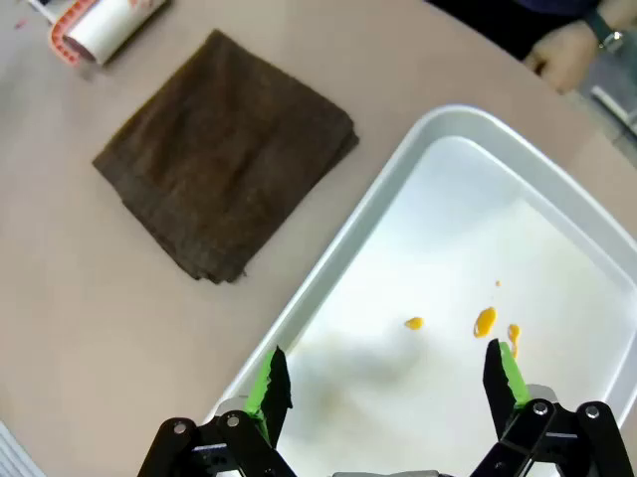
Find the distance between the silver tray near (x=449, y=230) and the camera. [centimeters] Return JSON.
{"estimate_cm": 25.2}

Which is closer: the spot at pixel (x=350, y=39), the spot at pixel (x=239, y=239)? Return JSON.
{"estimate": "spot at pixel (x=239, y=239)"}

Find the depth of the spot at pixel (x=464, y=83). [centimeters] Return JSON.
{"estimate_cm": 27.3}

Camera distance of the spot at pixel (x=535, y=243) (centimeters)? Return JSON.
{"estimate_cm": 24.9}

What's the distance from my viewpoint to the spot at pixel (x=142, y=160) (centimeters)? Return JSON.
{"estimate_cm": 25.4}

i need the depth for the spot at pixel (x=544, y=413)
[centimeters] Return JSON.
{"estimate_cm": 7.7}

